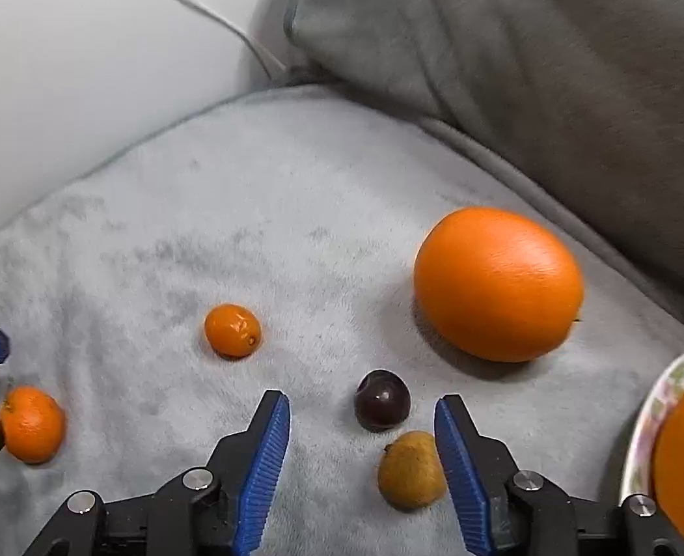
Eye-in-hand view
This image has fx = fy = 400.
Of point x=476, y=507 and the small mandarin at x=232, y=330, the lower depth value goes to point x=476, y=507.
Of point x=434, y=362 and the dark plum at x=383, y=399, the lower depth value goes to the dark plum at x=383, y=399.
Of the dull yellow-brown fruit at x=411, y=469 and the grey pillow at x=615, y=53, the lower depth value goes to the dull yellow-brown fruit.
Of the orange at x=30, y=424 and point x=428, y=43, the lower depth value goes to the orange at x=30, y=424.
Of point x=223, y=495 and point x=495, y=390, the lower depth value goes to point x=223, y=495.
